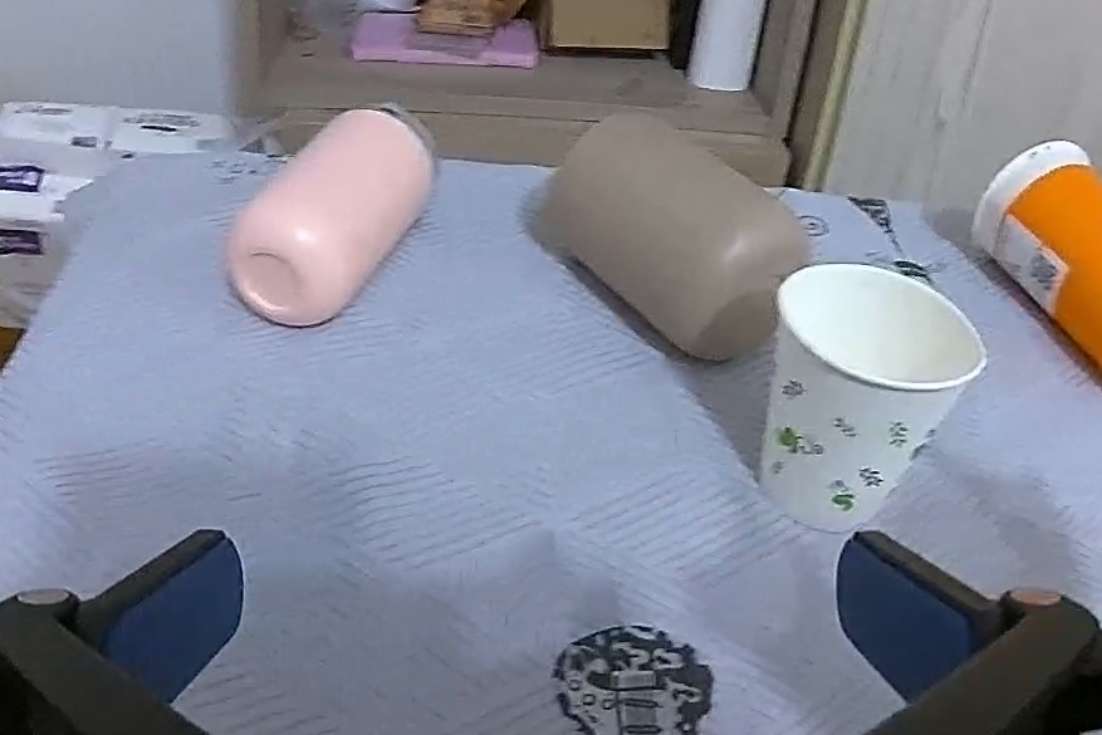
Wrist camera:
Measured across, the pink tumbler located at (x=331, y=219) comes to 2.4 inches.
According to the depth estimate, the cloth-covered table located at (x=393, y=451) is 13.5 inches from the camera.
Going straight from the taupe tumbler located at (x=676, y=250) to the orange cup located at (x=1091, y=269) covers 9.0 inches.
